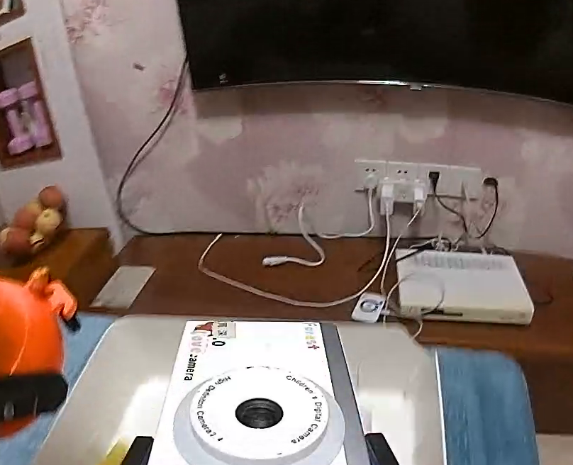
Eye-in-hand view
(1) How far is point (x=160, y=45) from where the picture was taken?
A: 0.396 m
B: 1.041 m
C: 0.642 m
Solution: B
(2) How far is point (x=79, y=241) from me, looking through this camera?
A: 0.139 m
B: 1.155 m
C: 0.281 m
D: 0.570 m
Solution: B
(3) Could you estimate how far point (x=326, y=169) is from the camera?
A: 1.144 m
B: 1.897 m
C: 3.146 m
Solution: A
(4) Which is nearer in depth, point (x=384, y=330) or point (x=6, y=205)?
A: point (x=6, y=205)
B: point (x=384, y=330)
Solution: B
(5) Estimate depth: point (x=325, y=27).
A: 1.937 m
B: 1.326 m
C: 0.907 m
Solution: C
